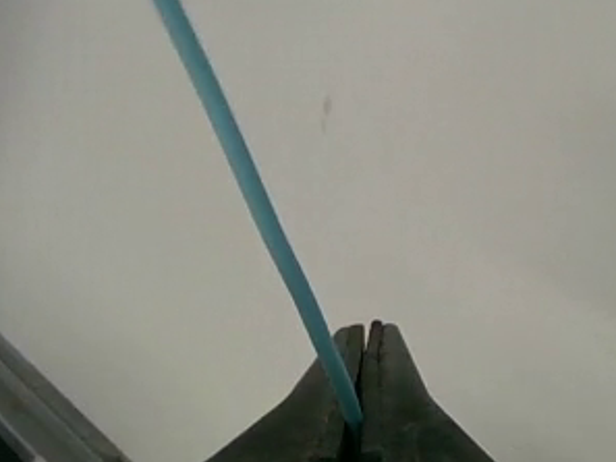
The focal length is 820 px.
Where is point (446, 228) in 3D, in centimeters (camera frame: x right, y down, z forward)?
(5.0, -0.1, 29.0)

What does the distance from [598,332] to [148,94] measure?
261mm

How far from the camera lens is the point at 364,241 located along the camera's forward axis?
1.034 feet

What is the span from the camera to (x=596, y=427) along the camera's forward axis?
24.4cm

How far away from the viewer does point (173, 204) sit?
0.396 metres

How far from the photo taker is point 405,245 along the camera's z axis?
0.988ft

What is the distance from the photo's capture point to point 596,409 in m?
0.244

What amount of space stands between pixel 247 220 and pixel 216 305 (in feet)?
0.133

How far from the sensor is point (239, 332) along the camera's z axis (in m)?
0.355

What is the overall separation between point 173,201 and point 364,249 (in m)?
0.119

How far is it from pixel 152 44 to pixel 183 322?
0.468 ft

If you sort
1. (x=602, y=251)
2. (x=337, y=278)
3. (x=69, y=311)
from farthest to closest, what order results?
(x=69, y=311) > (x=337, y=278) > (x=602, y=251)

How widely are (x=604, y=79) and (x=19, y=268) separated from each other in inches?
13.75

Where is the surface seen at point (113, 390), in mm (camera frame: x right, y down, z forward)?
(-94, 78, 410)

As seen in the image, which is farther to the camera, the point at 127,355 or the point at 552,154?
the point at 127,355

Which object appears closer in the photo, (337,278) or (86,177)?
(337,278)

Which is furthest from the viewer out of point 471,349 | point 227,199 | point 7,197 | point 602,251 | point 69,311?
point 7,197

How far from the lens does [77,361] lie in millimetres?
433

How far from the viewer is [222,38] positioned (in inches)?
15.16

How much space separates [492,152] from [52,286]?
27.2cm

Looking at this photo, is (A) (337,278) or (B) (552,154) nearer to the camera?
(B) (552,154)

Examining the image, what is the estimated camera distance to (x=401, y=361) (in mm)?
124

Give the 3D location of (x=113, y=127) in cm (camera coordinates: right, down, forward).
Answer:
(-9.9, -5.3, 43.7)
